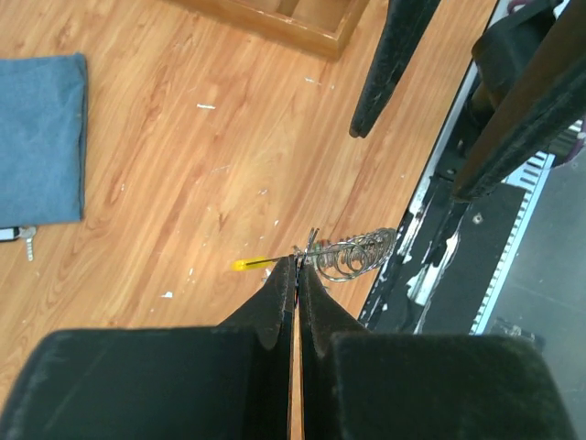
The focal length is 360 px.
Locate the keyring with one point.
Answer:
[358,254]

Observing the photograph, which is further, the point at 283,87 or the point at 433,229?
the point at 283,87

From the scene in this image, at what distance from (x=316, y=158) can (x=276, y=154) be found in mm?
51

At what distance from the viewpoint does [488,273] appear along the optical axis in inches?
16.08

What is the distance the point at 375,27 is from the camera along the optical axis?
467mm

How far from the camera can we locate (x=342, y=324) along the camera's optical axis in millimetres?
82

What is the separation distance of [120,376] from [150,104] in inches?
20.94

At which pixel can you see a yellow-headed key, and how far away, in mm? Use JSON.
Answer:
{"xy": [244, 264], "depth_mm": 446}

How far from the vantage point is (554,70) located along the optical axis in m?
0.07

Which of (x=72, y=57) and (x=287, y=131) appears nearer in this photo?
(x=287, y=131)

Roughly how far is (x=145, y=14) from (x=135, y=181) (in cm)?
25.0

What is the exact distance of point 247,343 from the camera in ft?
0.13

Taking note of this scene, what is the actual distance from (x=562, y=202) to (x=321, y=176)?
282 millimetres

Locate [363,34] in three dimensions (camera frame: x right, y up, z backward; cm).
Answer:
(8.6, 24.9, -46.8)

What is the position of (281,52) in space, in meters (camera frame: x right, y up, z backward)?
(-0.023, 0.229, -0.480)

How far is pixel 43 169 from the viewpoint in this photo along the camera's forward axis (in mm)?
483

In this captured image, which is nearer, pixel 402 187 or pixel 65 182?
pixel 402 187

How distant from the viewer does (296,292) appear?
4.22 inches

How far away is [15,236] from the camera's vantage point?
491 millimetres
